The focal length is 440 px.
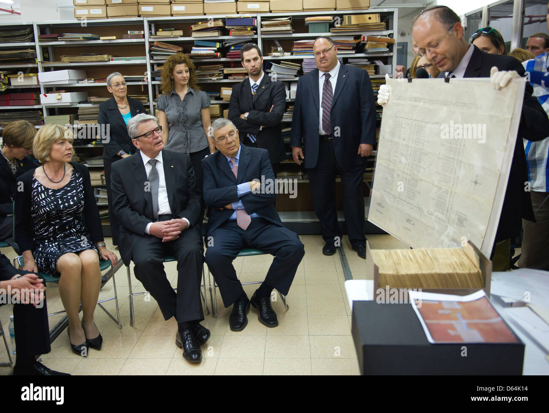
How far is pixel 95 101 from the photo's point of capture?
5094 millimetres

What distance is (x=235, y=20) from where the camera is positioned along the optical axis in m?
4.73

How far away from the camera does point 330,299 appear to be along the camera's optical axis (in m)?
3.40

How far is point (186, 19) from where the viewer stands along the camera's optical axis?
4844mm

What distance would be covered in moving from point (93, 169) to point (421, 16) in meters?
4.31

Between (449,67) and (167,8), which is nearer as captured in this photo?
(449,67)

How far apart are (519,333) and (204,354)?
1.89 metres

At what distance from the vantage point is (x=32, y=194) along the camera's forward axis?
2.78 meters

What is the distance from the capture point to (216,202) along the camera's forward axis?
3.12 m

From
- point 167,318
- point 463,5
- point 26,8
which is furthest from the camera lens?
point 26,8

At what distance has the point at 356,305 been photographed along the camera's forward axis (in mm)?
1407

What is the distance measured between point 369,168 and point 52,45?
3966 millimetres

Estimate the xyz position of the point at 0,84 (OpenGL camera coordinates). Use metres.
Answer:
(-3.18, 1.42, -5.06)

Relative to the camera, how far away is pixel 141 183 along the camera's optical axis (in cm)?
305

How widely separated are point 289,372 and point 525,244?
1.81 metres

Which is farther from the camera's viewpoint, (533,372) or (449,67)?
(449,67)

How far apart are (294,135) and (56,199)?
2.31 m

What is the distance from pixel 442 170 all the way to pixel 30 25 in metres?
5.06

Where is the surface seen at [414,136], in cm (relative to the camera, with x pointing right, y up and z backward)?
(66, 33, -205)

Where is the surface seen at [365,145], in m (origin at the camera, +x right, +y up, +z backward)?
(0.84, 0.57, -4.05)

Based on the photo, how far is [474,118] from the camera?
5.43 feet

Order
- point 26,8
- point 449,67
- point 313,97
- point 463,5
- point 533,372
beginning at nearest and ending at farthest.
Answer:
1. point 533,372
2. point 449,67
3. point 313,97
4. point 463,5
5. point 26,8

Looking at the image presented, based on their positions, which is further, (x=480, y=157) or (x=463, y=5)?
(x=463, y=5)
